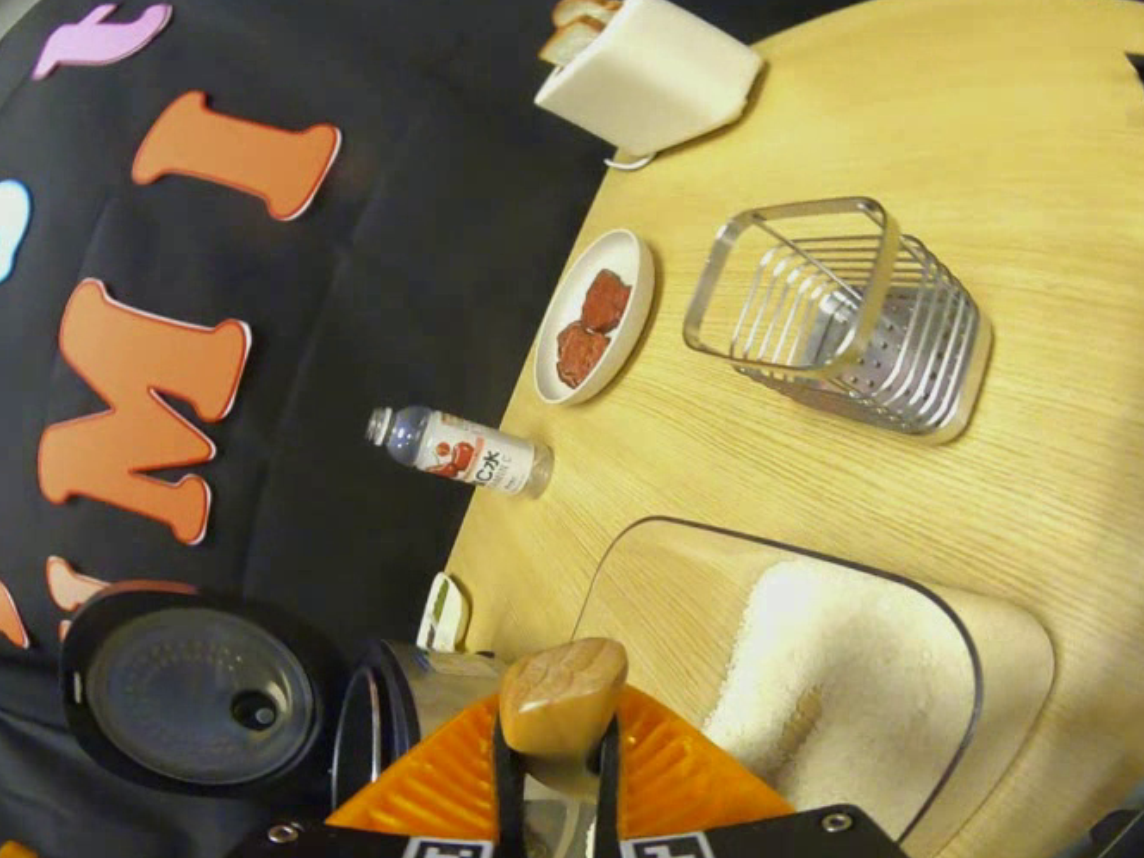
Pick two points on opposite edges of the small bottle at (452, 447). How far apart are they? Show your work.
True span: about 18.7 cm
Edges: (369, 423), (547, 476)
Span in pixels = sqrt((547 - 369)^2 + (476 - 423)^2) = 186 px
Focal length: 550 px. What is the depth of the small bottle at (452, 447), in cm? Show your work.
Depth = focal length * true span / span in pixels = 550 * 18.7 / 186 = 55.3 cm
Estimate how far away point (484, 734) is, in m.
0.109
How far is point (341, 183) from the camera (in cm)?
62.5
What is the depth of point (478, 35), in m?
0.594
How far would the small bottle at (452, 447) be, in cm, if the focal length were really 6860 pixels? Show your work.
Depth = focal length * true span / span in pixels = 6860 * 18.7 / 186 = 689.7 cm
